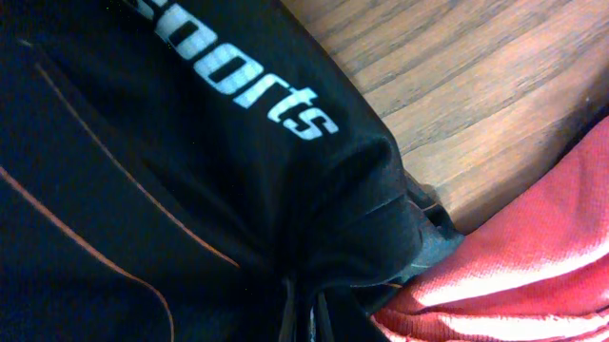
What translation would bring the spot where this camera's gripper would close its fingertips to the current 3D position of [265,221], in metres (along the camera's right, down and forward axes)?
(-0.010, -0.020, -0.008)

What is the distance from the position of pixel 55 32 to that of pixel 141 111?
2.2 centimetres

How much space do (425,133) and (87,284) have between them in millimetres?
104

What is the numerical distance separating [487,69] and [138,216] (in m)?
0.103

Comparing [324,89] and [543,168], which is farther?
[543,168]

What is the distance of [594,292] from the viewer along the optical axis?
0.094 metres

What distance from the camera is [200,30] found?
2.52 inches

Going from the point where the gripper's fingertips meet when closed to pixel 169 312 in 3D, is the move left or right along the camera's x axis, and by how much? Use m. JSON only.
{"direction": "left", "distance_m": 0.039}

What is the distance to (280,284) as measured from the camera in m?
0.074

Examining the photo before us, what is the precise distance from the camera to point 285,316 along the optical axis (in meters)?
0.064

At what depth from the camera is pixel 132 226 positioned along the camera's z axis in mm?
81

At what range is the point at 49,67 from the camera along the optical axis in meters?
0.066

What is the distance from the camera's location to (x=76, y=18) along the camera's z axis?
0.063 metres

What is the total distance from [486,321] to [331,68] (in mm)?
90

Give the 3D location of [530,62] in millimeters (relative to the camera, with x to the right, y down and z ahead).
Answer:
(65, -31, 87)

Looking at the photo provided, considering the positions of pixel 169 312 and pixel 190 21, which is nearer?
pixel 190 21

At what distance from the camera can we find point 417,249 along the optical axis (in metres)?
0.087

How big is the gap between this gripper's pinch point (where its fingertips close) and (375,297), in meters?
0.024

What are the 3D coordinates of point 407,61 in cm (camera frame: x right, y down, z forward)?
(2.8, -2.8, 8.0)

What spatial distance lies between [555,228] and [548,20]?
60 millimetres

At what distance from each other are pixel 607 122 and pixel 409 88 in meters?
0.065

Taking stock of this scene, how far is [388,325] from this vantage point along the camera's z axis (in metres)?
0.100

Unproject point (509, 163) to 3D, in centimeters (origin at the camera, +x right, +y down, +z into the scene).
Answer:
(6.8, -0.2, 10.0)
